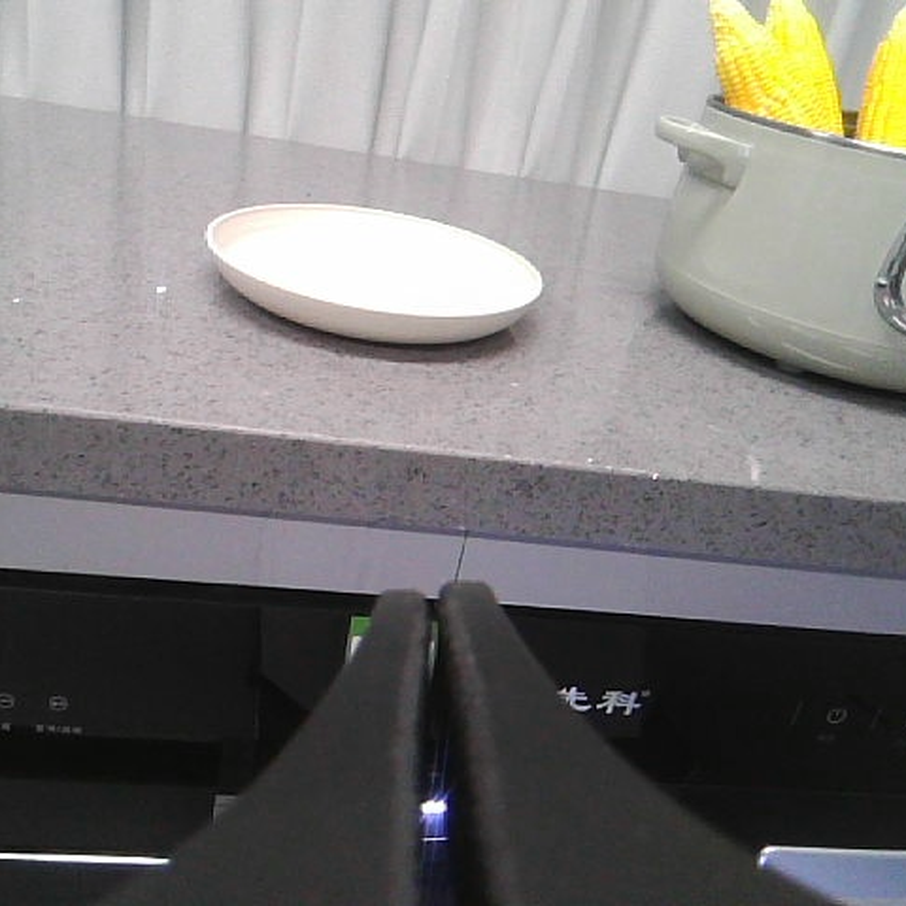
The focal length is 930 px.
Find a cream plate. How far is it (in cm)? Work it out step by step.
Location: (374, 272)
Endpoints: (207, 242), (532, 307)
Size in the image = sqrt((532 - 207)**2 + (307 - 242)**2) = 331 px
True size ~ 18.9 cm
Depth = focal length * true size / size in the image = 930 * 18.9 / 331 = 53.1 cm
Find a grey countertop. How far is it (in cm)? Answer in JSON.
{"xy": [72, 359], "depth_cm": 42.1}
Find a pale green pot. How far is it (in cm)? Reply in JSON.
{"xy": [827, 265], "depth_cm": 50.1}
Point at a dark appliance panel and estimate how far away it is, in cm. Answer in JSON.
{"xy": [53, 699], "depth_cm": 45.0}
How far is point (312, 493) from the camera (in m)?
0.403
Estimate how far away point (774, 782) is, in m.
0.523
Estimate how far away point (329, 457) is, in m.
0.395
